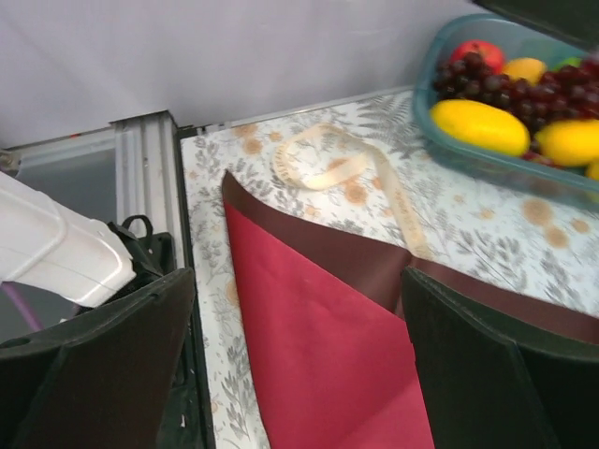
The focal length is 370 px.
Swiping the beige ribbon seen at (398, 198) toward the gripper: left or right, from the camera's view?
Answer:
left
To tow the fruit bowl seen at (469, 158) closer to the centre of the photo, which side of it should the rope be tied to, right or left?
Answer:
left
